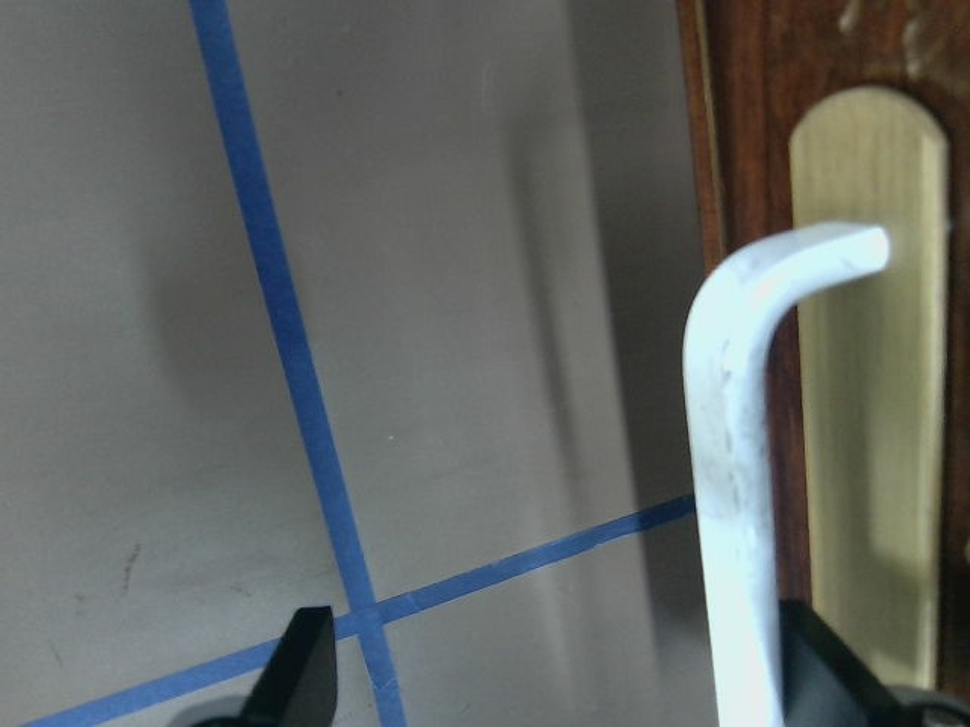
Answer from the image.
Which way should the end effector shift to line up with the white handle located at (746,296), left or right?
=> right
